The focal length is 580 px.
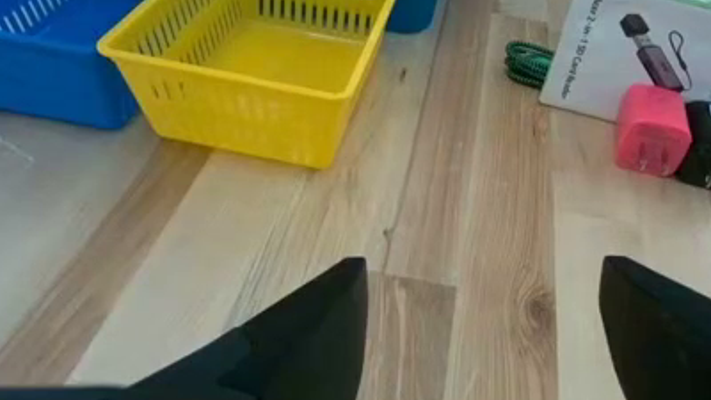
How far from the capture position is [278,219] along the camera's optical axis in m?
0.27

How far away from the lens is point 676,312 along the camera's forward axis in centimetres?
7.5

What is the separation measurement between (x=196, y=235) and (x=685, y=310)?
22.0cm

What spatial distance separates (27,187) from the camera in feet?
0.92

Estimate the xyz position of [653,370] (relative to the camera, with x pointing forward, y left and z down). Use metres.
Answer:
(0.081, -0.044, 0.026)

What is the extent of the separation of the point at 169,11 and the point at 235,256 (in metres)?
0.13

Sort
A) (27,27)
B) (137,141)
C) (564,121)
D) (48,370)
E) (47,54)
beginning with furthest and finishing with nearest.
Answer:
(27,27) → (564,121) → (137,141) → (47,54) → (48,370)

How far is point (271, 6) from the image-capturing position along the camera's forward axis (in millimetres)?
381

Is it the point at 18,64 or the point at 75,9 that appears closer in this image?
the point at 18,64

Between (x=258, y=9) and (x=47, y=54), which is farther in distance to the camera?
(x=258, y=9)

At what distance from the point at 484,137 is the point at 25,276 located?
22.4cm

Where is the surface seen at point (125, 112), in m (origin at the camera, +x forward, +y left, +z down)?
(0.303, 0.113, -0.044)

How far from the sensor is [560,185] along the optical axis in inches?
11.54

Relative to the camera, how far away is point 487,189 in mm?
290

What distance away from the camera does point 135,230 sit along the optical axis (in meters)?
0.27

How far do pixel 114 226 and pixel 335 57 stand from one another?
169 mm

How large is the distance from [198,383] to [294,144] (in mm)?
219

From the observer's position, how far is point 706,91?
0.30 metres

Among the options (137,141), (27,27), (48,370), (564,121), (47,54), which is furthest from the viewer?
(27,27)

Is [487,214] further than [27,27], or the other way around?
[27,27]

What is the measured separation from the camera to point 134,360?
0.727 feet

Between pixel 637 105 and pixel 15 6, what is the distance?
353 millimetres

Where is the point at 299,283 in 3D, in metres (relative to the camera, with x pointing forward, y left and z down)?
(0.247, 0.022, 0.035)
